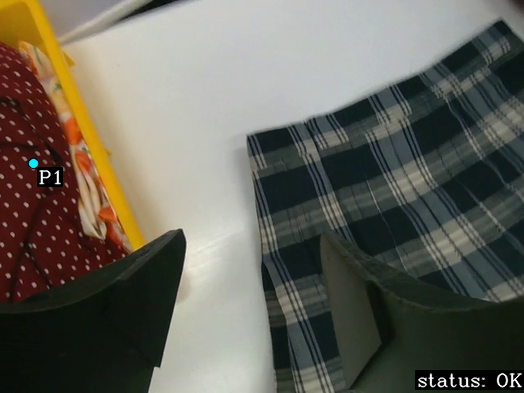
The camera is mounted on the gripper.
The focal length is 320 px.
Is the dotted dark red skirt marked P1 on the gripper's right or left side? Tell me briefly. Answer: The dotted dark red skirt marked P1? left.
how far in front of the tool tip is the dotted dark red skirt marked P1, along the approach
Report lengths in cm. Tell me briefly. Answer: Still 14.2 cm.
